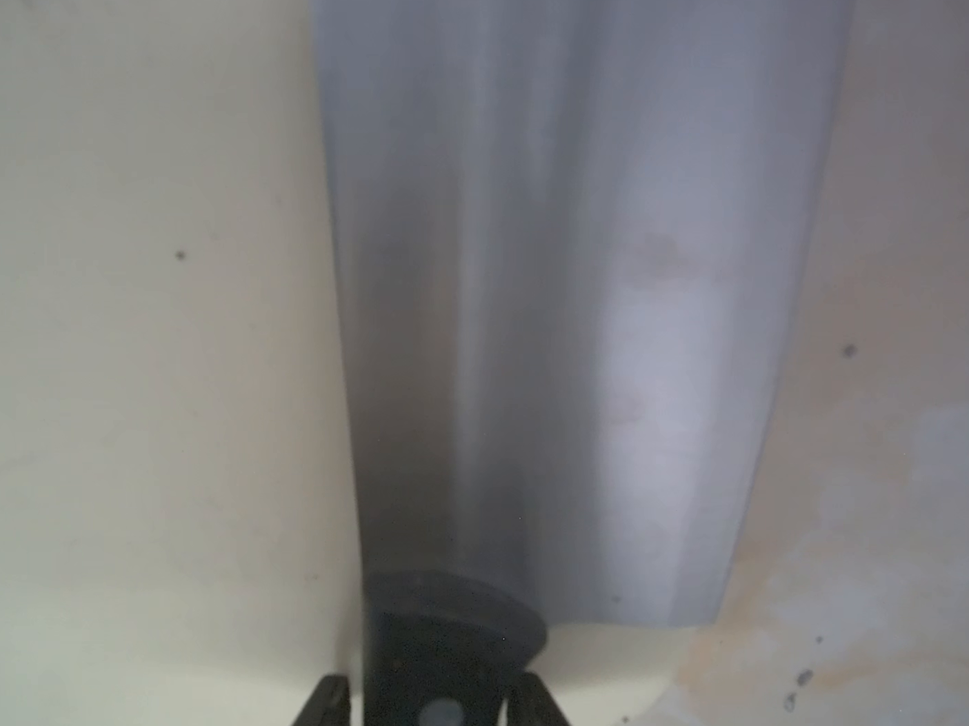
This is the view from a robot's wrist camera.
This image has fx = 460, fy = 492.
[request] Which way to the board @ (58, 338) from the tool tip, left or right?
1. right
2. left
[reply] 2. left
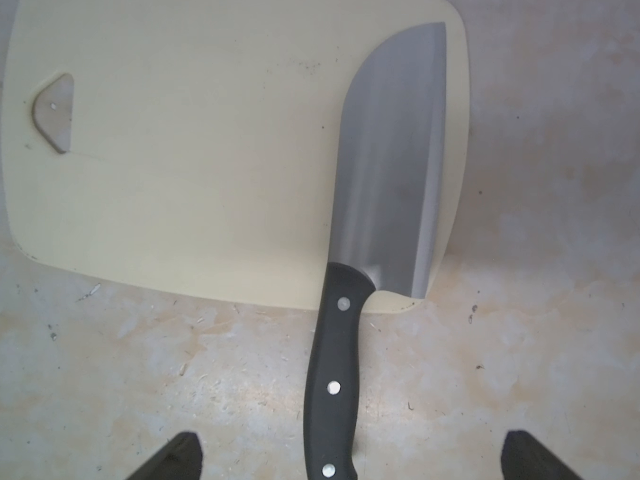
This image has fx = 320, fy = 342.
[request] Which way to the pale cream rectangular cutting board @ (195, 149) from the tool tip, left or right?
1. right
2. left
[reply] 2. left
